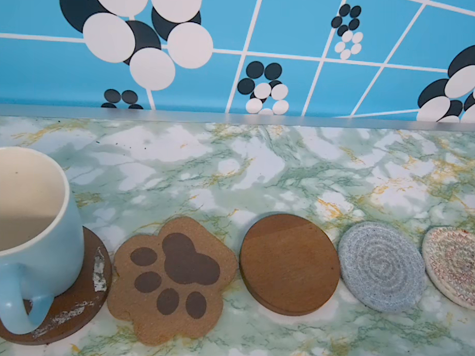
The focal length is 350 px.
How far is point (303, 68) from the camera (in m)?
0.486
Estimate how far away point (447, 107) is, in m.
0.594
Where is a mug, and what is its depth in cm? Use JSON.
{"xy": [4, 223], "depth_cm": 28.3}
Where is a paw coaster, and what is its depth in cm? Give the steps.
Position in the image: (166, 283)
Endpoints: (128, 239), (215, 325)
Apparent size = √((215 - 128)² + (325 - 239)²) = 122 px
Physical size ≈ 12.4 cm
Distance = focal length · physical size / apparent size = 350 · 12.4 / 122 = 35.6 cm
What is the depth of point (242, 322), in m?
0.343
